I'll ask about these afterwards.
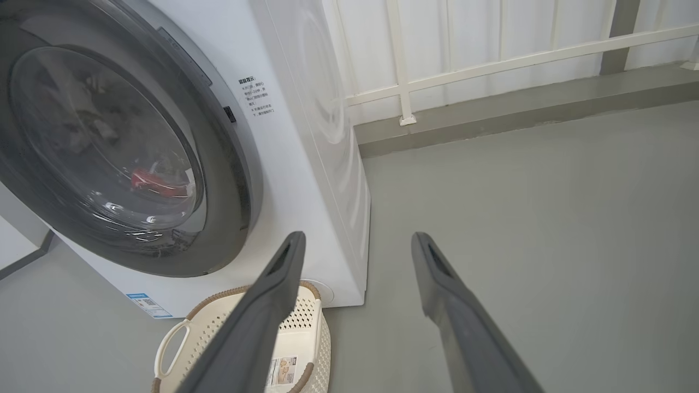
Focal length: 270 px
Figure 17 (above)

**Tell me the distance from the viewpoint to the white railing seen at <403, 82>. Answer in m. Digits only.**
1.057

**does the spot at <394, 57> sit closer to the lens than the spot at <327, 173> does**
no

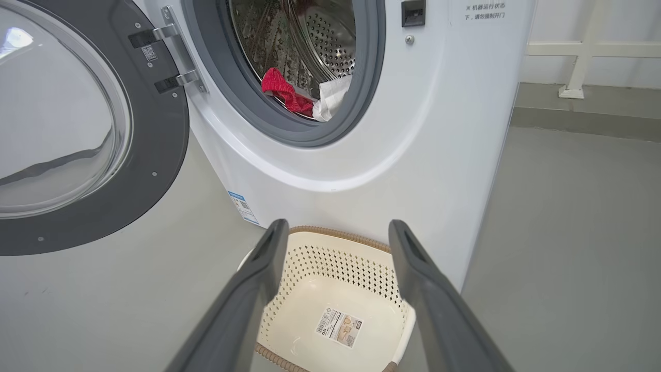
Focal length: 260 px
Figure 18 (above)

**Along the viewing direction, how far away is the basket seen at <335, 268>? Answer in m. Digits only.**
0.525

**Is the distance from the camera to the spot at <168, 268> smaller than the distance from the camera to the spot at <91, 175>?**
no

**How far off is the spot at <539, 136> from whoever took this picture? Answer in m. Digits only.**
0.791

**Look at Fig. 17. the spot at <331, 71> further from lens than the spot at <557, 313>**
yes

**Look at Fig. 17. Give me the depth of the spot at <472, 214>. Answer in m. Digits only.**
0.725

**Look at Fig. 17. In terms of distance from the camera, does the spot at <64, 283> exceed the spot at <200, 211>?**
yes

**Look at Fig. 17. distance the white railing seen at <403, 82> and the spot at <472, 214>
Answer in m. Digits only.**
0.613

